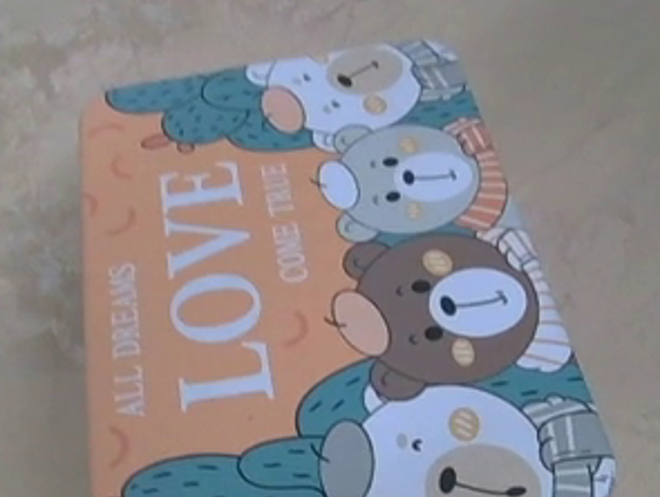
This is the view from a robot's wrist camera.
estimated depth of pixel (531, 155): 375 mm
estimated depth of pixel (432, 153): 277 mm
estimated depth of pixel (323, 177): 272 mm
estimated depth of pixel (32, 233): 357 mm
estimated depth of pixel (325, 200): 267 mm
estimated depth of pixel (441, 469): 212 mm
